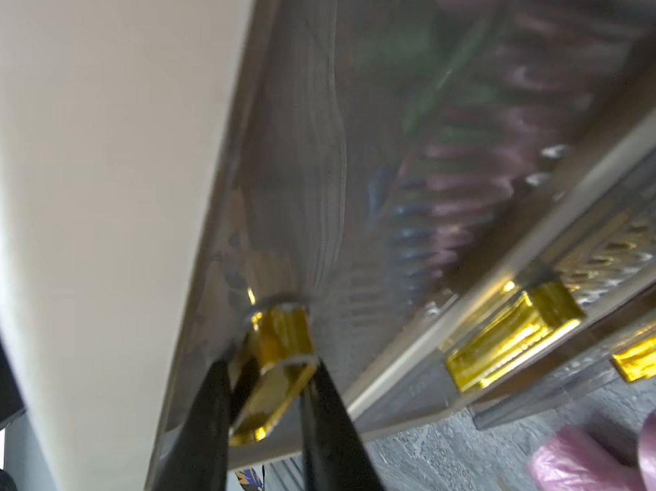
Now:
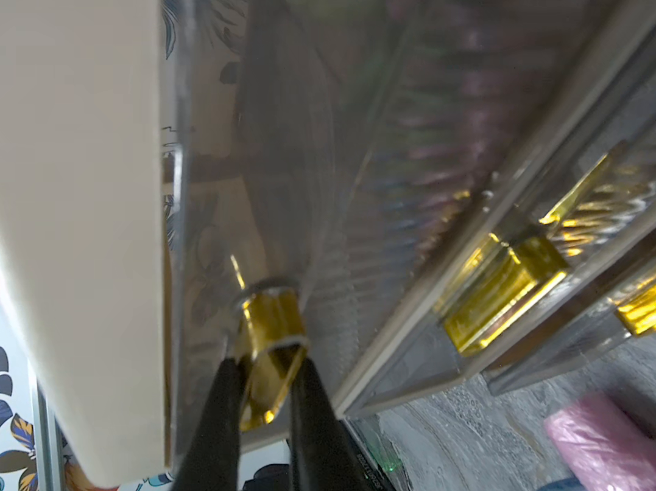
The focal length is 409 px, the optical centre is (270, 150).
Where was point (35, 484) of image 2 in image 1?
out of view
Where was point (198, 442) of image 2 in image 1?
on the gripper
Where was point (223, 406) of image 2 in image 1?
on the gripper
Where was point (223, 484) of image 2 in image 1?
on the gripper
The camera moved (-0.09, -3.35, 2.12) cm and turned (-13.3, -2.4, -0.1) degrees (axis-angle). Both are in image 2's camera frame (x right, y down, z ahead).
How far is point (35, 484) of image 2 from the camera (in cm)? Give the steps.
In image 1: out of view, so can't triangulate
Estimated depth ≈ 64.8 cm
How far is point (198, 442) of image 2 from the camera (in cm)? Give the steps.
In image 1: it moves with the camera, so can't triangulate
Estimated depth ≈ 6.8 cm
